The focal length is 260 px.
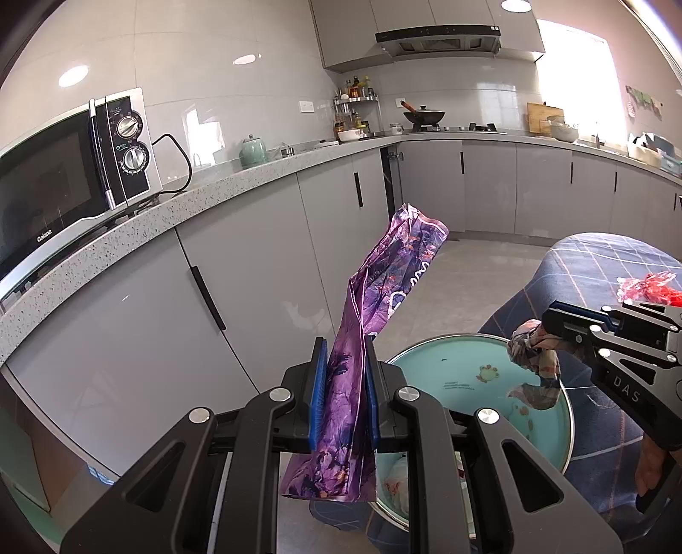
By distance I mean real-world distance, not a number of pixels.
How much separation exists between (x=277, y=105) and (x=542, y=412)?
175.1 cm

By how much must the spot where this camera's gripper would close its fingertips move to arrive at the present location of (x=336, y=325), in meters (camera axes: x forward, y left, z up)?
(0.860, 0.019, -0.139)

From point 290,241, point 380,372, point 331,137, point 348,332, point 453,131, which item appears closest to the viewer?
point 380,372

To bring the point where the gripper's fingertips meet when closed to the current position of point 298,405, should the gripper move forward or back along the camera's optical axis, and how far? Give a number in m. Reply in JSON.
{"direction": "back", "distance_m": 0.057}

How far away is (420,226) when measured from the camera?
0.606 ft

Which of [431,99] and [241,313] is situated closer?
[241,313]

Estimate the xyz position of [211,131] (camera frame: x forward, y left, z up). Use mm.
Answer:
(970, 603, 685)

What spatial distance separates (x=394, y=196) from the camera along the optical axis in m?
1.840

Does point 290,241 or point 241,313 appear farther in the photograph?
point 290,241

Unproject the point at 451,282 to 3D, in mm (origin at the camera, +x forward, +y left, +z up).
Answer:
(1396, -623, -15)

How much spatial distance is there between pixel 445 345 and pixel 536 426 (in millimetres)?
153

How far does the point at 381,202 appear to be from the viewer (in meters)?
1.351

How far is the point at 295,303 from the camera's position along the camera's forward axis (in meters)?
0.738

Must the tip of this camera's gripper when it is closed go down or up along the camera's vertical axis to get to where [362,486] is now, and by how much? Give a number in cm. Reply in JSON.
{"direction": "down", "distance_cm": 3.8}

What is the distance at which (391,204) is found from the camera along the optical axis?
1877 mm

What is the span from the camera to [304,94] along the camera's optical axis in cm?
151.8

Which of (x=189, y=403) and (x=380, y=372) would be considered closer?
(x=380, y=372)

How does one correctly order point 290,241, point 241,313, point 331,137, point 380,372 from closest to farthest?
point 380,372
point 241,313
point 290,241
point 331,137

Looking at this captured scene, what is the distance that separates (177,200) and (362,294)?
0.389 m

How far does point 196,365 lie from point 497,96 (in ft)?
8.303

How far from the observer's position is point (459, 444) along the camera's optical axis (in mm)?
60

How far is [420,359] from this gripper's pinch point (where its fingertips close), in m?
0.189

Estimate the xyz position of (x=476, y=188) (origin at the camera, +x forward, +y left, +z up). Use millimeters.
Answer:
(1547, -920, 623)

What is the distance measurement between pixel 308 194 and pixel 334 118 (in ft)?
5.299

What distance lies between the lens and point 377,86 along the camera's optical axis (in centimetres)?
186.2

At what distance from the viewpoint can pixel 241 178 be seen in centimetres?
47.9

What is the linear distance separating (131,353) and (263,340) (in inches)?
13.51
